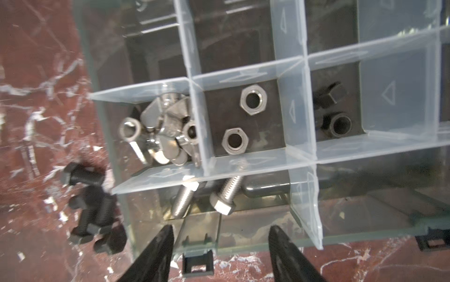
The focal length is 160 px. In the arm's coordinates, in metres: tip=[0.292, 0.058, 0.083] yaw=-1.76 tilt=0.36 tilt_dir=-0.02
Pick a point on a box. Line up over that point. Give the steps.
Box: pixel (243, 234)
Going straight down, the gripper lands at: (225, 190)
Gap right in the picture ≈ 0.018 m
Gap up in the picture ≈ -0.033 m
Picture right, in the arm's axes = (cos(yaw), sin(yaw)) = (cos(-1.76), sin(-1.76)) = (-0.188, -0.982)
Picture up, in the arm's axes = (-sin(yaw), cos(yaw)) = (0.982, -0.188)
Move = gap right * picture right + gap up * picture up = 0.018 * (-0.188, -0.982) + (-0.033) * (0.982, -0.188) = (-0.036, -0.011) m
Goal = tip + move = (0.292, 0.058) + (-0.036, -0.011) = (0.256, 0.047) m
Length of the move = sqrt((-0.036)^2 + (-0.011)^2) = 0.038 m
Lined up before moving (within 0.02 m)? 0.038 >= 0.02, so no
